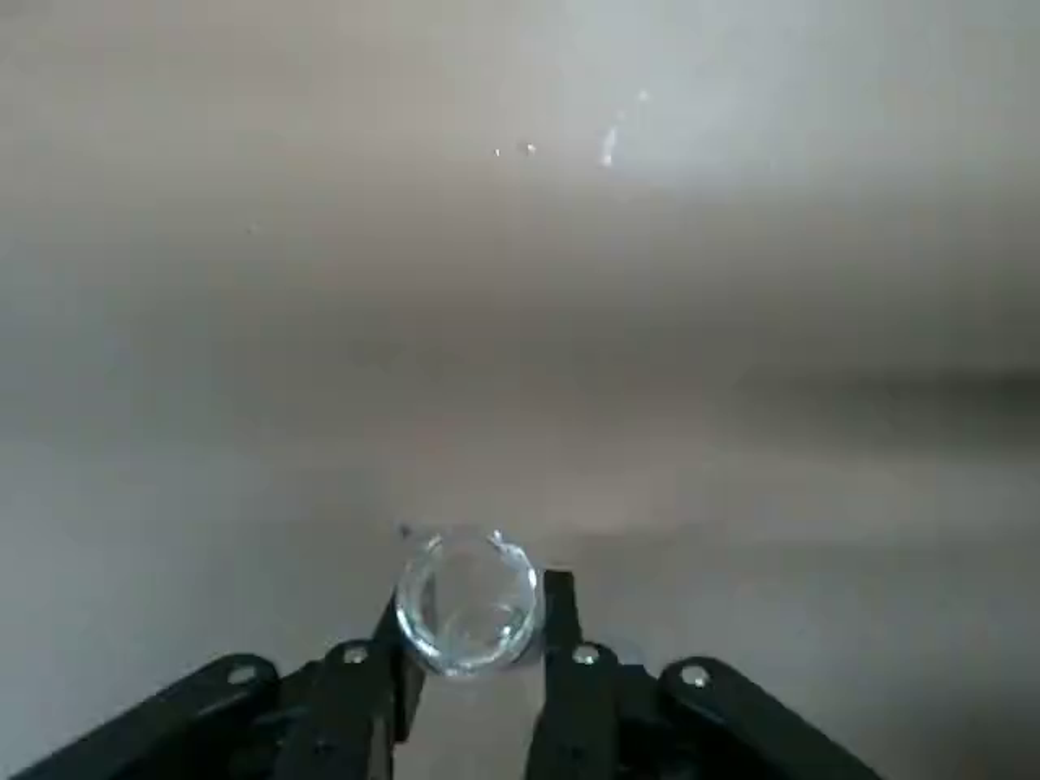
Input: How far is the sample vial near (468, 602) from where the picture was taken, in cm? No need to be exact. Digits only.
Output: 13
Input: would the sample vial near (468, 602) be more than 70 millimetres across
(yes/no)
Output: no
